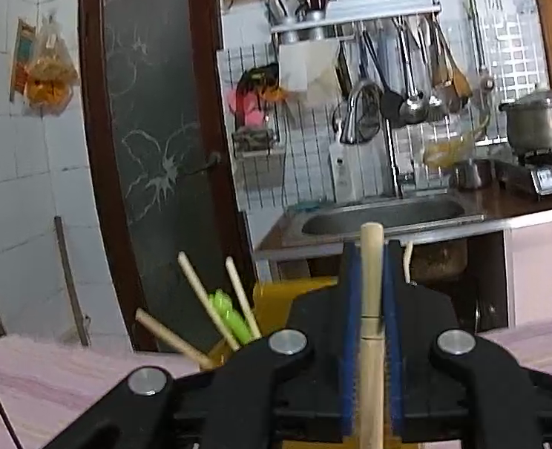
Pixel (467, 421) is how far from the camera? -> about 6.7 centimetres
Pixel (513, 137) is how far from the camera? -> about 118.3 centimetres
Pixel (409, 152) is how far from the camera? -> about 150.0 centimetres
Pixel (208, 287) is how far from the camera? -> about 185.2 centimetres
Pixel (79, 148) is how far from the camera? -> about 181.3 centimetres
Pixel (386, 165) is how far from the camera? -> about 152.6 centimetres
